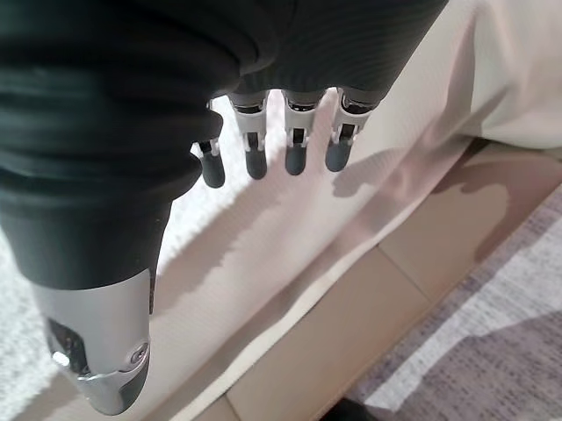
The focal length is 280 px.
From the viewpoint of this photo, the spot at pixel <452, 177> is 34 cm away.
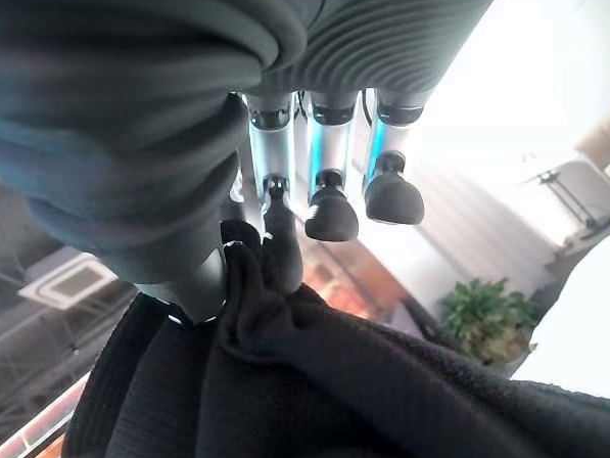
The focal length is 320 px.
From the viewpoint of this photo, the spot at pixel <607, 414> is 6 cm away.
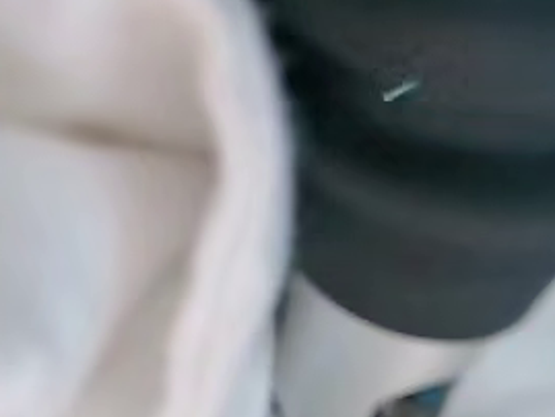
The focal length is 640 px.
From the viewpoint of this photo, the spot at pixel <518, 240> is 7 cm away.
